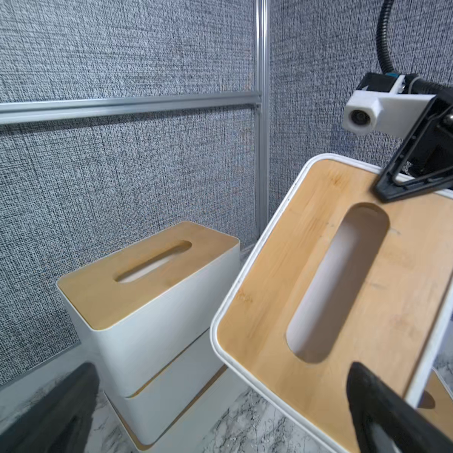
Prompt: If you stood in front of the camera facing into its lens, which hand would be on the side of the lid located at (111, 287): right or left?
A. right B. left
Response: A.

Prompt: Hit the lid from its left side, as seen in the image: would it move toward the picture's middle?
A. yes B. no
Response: A.

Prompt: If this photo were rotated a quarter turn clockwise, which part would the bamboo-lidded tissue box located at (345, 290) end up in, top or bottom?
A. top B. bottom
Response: B.

